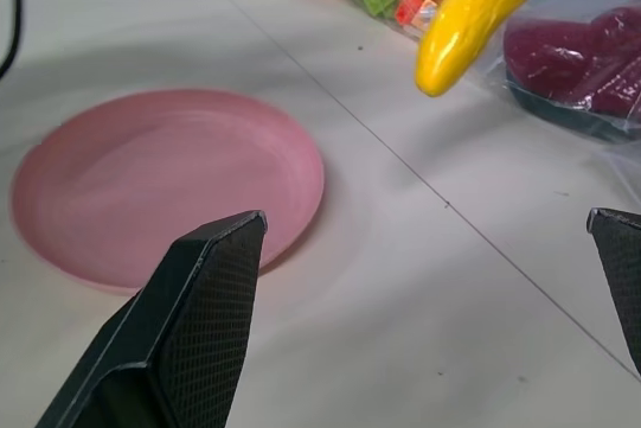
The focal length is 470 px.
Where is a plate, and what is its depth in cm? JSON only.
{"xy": [154, 165], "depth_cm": 33.5}
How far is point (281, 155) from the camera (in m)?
0.357
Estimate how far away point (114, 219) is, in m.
0.295
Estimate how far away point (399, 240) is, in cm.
32.8
